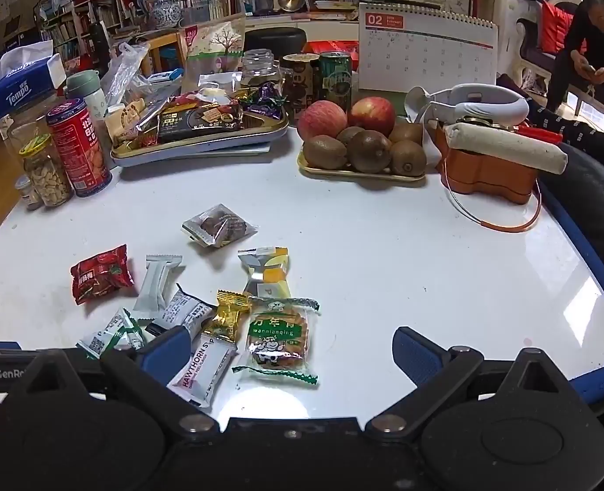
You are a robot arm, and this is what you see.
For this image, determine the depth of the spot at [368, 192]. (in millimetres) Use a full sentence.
From the lens, the spot at [368, 192] is about 435 millimeters away.
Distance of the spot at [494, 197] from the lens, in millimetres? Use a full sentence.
Relative to the camera, the spot at [494, 197] sits at a depth of 425 millimeters.
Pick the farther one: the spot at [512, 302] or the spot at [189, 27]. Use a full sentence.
Looking at the spot at [512, 302] and the spot at [189, 27], the one further back is the spot at [189, 27].
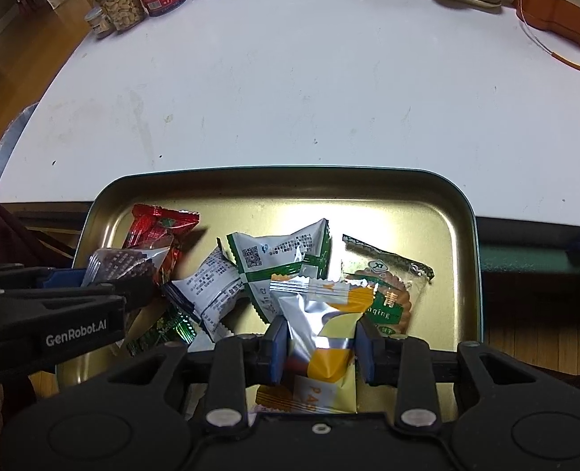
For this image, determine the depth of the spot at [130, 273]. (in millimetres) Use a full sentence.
From the lens, the spot at [130, 273] is about 185 millimeters away.
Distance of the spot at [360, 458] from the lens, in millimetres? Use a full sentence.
Relative to the camera, the spot at [360, 458] sits at a depth of 45 millimeters.
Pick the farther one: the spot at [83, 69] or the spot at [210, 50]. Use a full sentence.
Looking at the spot at [83, 69] and the spot at [210, 50], the one further back is the spot at [83, 69].
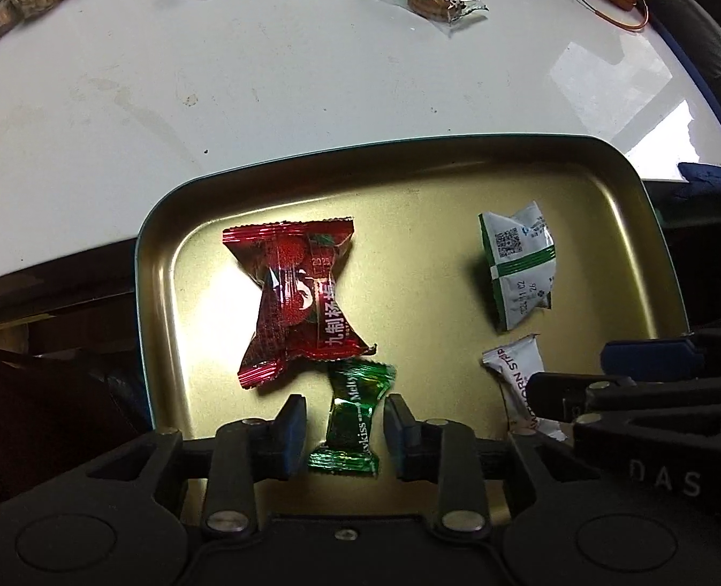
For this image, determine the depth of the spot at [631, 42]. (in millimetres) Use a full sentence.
From the lens, the spot at [631, 42] is about 341 millimeters away.
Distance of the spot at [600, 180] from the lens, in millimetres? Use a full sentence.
Relative to the camera, the spot at [600, 180] sits at a depth of 242 millimeters.
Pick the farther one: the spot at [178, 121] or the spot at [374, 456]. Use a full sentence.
Looking at the spot at [178, 121] and the spot at [374, 456], the one further back is the spot at [178, 121].
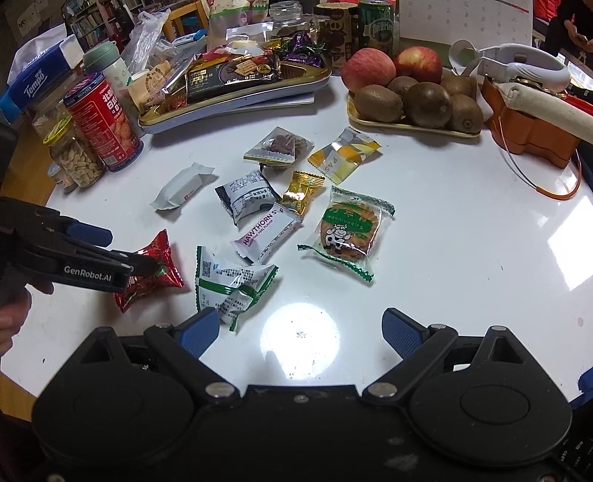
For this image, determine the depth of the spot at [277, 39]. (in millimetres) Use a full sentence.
From the lens, the spot at [277, 39] is about 377 millimeters away.
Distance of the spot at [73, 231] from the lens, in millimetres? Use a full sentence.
Relative to the camera, the spot at [73, 231] sits at a depth of 192 millimeters.
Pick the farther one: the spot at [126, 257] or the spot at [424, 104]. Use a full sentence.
Looking at the spot at [126, 257] and the spot at [424, 104], the one further back is the spot at [424, 104].
